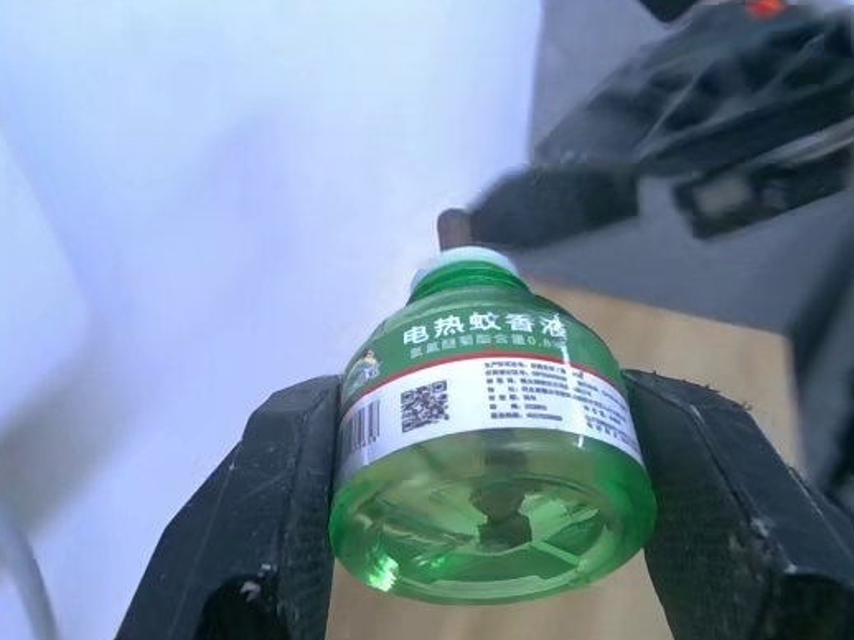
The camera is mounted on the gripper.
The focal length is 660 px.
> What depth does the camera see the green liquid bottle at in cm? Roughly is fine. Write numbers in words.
seven centimetres
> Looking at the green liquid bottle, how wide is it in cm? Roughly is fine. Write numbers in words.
four centimetres
